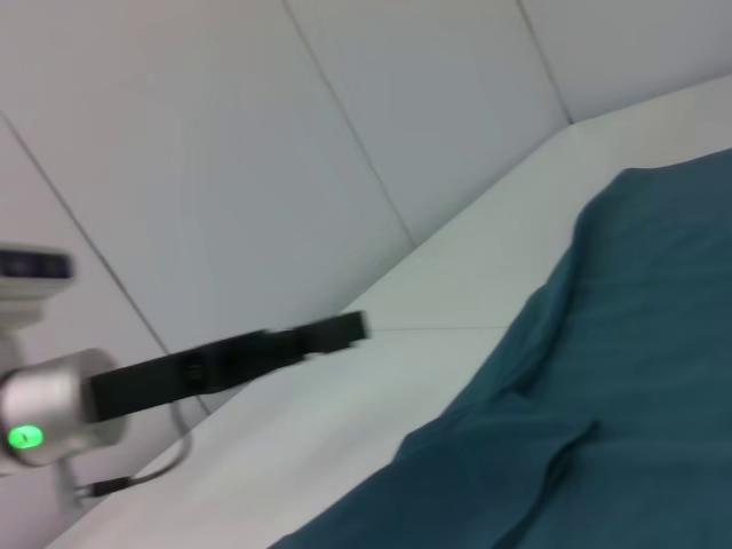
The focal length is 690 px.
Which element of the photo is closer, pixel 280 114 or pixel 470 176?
pixel 280 114

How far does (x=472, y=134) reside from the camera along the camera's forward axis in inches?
43.68

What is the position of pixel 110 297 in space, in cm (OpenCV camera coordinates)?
(-31.1, 2.4, 82.8)

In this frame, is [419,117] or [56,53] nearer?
[56,53]

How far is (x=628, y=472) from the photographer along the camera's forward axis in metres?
0.369

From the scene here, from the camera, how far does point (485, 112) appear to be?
112.0cm

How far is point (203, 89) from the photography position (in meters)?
0.884

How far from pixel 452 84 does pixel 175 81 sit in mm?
433

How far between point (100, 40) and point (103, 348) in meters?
0.361

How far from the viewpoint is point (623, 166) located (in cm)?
85.0

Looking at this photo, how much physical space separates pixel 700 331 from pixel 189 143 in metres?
0.644

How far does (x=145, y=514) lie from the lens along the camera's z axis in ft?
2.230

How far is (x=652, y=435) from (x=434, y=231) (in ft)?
2.318

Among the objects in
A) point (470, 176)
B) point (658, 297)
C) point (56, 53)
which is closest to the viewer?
point (658, 297)

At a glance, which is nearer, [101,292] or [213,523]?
[213,523]

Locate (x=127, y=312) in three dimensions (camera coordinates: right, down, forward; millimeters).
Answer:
(-295, 42, 839)

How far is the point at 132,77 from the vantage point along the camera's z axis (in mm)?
839

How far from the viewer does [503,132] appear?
114.1 centimetres

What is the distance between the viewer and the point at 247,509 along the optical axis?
574mm

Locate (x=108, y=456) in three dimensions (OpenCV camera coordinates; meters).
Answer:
(-0.312, 0.212, 0.827)

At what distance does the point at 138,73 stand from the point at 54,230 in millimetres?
214

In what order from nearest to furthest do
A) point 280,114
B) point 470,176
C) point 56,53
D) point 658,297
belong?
point 658,297 < point 56,53 < point 280,114 < point 470,176

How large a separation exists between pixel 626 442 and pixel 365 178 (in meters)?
0.678
